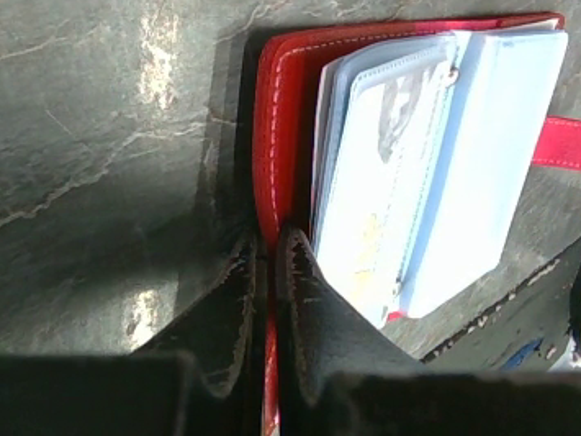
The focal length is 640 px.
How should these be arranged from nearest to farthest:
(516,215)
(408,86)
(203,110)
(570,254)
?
1. (203,110)
2. (408,86)
3. (516,215)
4. (570,254)

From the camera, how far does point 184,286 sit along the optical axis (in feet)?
0.468

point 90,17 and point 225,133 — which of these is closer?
point 90,17

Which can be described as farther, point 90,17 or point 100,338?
point 100,338

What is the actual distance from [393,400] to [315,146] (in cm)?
11.0

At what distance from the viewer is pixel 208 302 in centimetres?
10.1

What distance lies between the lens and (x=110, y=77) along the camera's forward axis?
0.106m

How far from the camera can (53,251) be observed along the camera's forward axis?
11.3cm

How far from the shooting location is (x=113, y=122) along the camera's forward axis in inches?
4.32

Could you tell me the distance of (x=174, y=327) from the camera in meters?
0.091

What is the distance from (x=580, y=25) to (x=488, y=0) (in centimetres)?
8.9

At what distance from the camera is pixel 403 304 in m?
0.210

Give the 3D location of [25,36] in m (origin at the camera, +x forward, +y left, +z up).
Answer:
(0.092, 0.039, 0.027)

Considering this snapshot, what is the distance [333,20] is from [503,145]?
3.83 inches

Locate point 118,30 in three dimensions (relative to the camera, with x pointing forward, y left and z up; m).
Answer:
(0.103, 0.028, 0.031)

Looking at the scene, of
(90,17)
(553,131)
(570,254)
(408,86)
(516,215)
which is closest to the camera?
(90,17)

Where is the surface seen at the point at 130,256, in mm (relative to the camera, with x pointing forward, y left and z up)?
(127, 32, -7)

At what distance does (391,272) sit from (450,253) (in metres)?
0.032

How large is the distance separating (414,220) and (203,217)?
0.255 feet

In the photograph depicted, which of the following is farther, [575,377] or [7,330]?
[7,330]

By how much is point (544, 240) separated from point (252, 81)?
0.259 meters

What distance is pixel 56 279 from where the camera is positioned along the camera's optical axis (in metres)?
0.116

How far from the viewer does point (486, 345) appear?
0.343m
